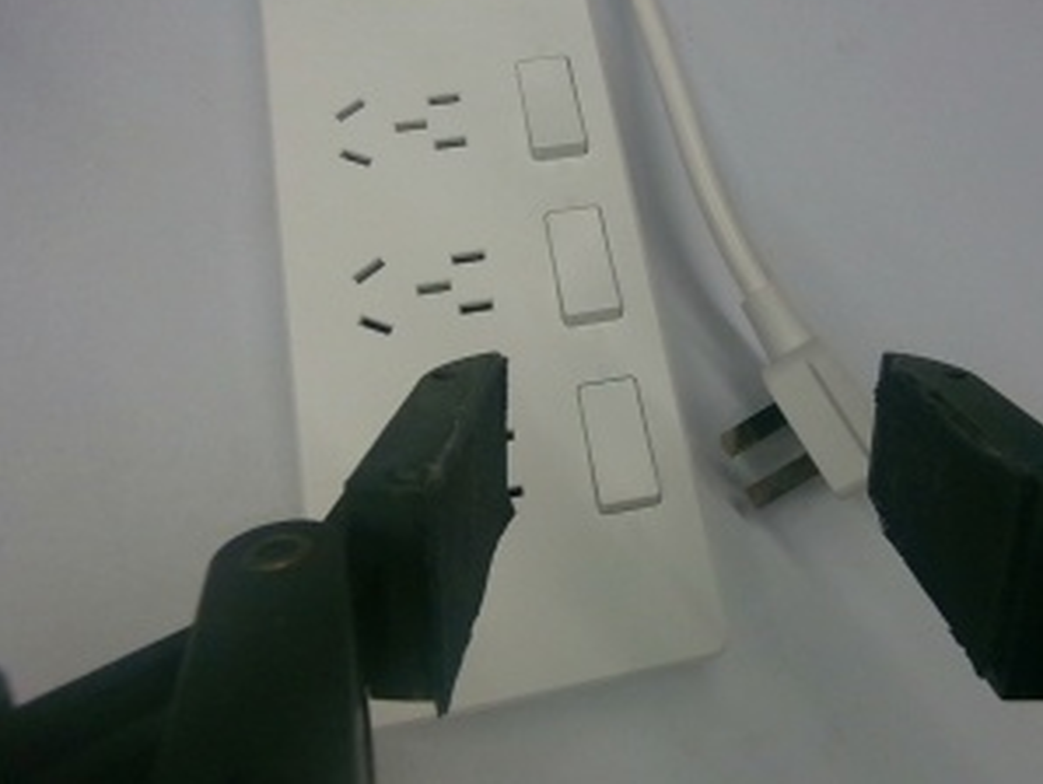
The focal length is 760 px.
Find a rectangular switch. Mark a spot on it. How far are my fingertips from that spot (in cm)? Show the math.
Where the fingertips would meet: pixel (681, 407), depth ≈ 11.2 cm
Rectangular switch: pixel (575, 225), depth ≈ 18.4 cm
Ahead = object depth − fingertip depth = 18.4 − 11.2 = 7.2 cm
Right of the fingertips ≈ -2.0 cm
Down from the fingertips ≈ -4.0 cm
Total distance = √(ahead² + right² + down²) = √(7.2² + (-2.0)² + (-4.0)²) = 8.5 cm
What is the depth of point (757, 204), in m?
0.217
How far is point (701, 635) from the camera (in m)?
0.161
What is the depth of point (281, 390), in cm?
19.4
